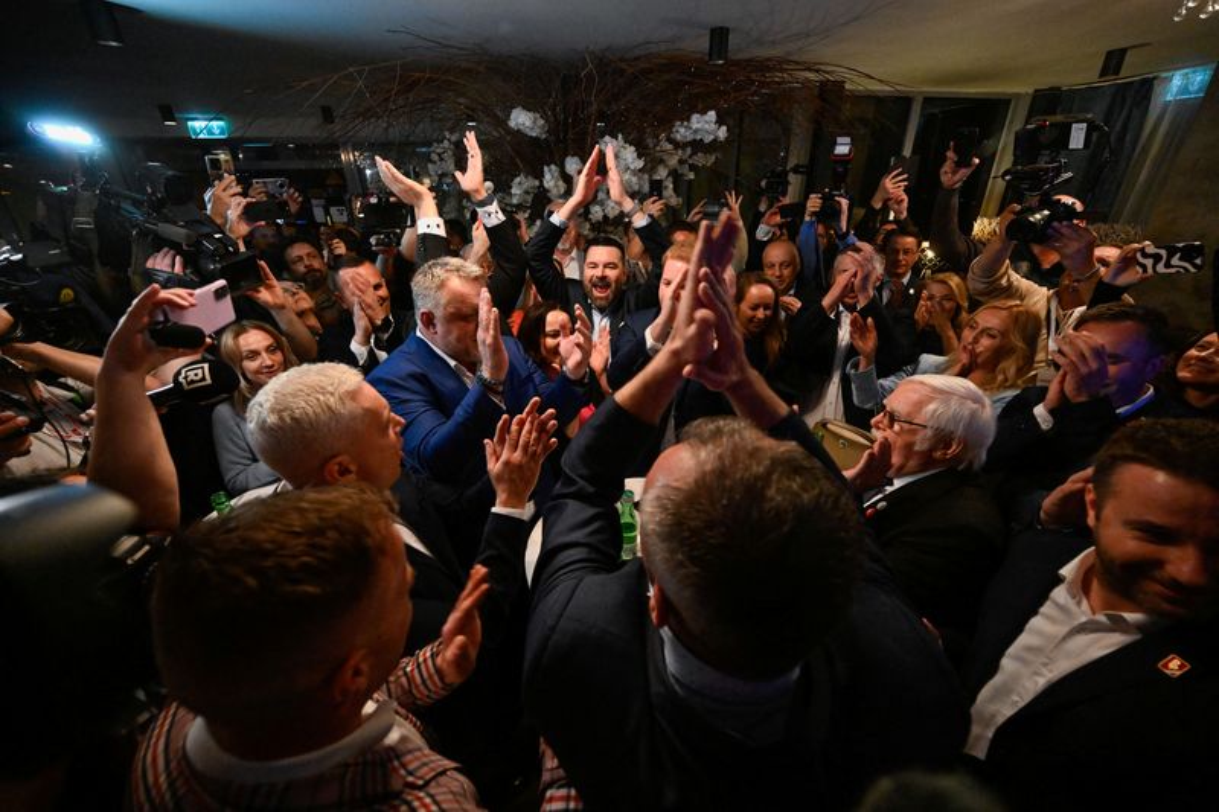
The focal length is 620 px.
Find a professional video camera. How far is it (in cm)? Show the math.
Position in the image: (177, 230)
Edges: (95, 168), (253, 288)
Span in pixels = √((253 - 95)² + (288 - 168)²) = 198 px
True span ≈ 48.2 cm
Distance = focal length · true span / span in pixels = 620 · 48.2 / 198 = 150.9 cm
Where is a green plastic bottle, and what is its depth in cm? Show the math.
Position in the image: (628, 526)
Edges: (627, 491), (630, 559)
Span in pixels = √((630 - 627)² + (559 - 491)²) = 68 px
True span ≈ 16.0 cm
Distance = focal length · true span / span in pixels = 620 · 16.0 / 68 = 145.9 cm
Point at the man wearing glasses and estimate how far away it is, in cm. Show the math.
Position in the image: (937, 500)
Edges: (928, 375), (950, 655)
Span in pixels = √((950 - 928)² + (655 - 375)²) = 281 px
True span ≈ 54.6 cm
Distance = focal length · true span / span in pixels = 620 · 54.6 / 281 = 120.5 cm
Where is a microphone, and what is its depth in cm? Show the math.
Position in the image: (197, 384)
Edges: (148, 398), (236, 374)
Span in pixels = √((236 - 148)² + (398 - 374)²) = 91 px
True span ≈ 18.8 cm
Distance = focal length · true span / span in pixels = 620 · 18.8 / 91 = 128.1 cm
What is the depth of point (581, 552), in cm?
87.5
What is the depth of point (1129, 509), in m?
0.899
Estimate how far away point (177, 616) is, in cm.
63.9
